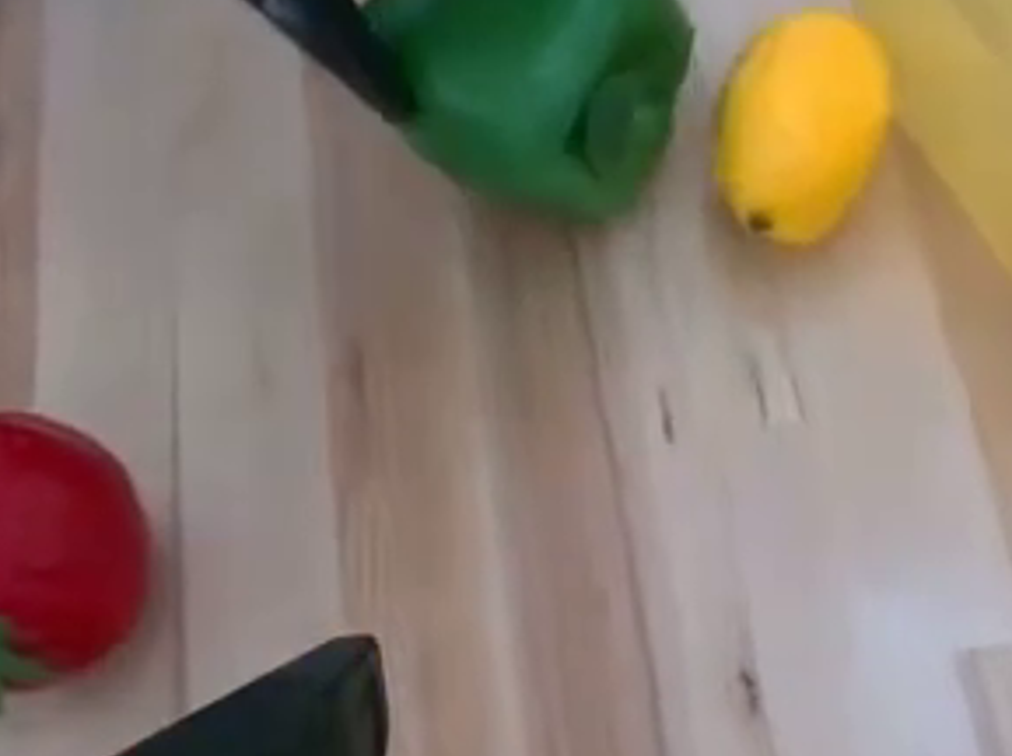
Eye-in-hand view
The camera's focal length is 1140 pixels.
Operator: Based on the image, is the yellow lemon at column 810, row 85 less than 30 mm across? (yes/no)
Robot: No
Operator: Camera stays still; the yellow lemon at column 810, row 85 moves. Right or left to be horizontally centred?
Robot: Left
